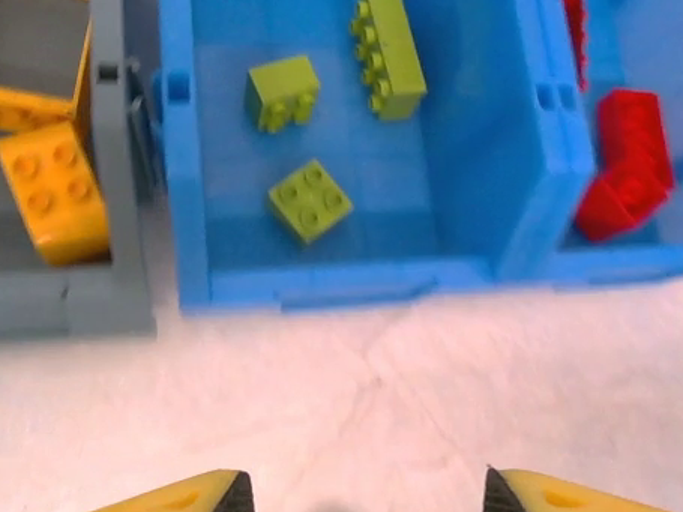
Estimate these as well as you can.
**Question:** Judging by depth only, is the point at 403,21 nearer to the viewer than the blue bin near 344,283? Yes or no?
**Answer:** no

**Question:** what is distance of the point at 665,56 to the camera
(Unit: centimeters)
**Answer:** 35.9

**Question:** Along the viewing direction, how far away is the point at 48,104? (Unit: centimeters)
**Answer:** 26.9

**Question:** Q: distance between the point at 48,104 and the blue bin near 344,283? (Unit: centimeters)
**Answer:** 15.5

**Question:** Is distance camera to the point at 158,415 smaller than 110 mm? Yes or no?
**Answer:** no

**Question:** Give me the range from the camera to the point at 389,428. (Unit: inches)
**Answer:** 11.8

